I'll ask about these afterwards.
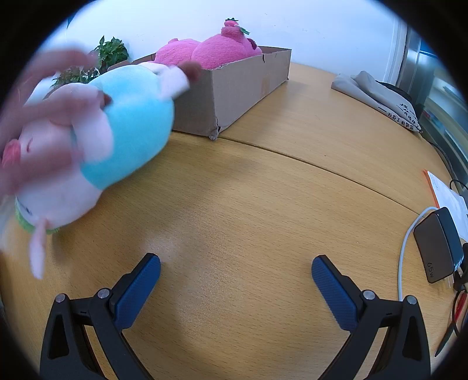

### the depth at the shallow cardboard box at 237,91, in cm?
Close to 18.5 cm.

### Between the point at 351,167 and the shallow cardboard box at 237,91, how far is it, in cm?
approx 16.1 cm

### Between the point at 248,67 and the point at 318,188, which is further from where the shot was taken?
The point at 248,67 is further away.

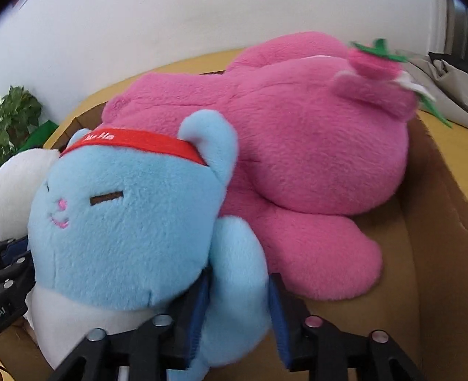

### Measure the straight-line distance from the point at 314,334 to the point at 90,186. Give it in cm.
Straight line: 10.1 cm.

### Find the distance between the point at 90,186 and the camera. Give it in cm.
7.8 cm or so.

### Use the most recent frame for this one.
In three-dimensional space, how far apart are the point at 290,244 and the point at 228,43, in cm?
My estimate is 69.6 cm.

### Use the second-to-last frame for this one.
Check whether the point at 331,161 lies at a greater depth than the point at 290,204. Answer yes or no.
Yes

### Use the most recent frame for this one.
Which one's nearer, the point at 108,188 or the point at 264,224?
The point at 108,188 is closest.

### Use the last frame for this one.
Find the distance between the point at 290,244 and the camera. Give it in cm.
The camera is 14.4 cm from the point at 290,244.

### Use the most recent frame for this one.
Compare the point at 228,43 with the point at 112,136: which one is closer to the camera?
The closer one is the point at 112,136.

